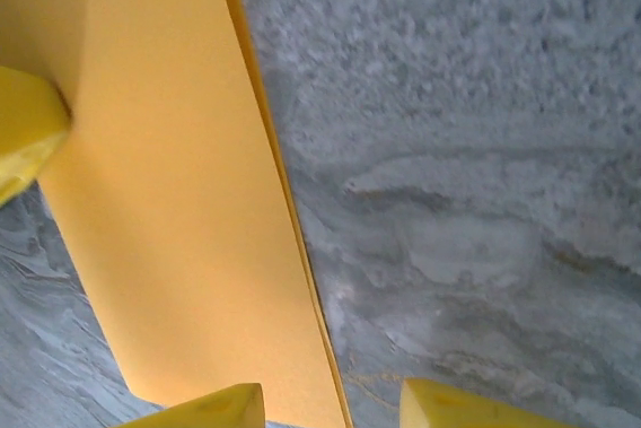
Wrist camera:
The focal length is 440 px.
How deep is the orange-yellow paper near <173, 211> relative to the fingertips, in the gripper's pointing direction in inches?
approx. 1.7 in

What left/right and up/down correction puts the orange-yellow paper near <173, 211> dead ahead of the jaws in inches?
1.7 in left, 1.0 in up

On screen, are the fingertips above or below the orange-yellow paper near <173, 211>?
below

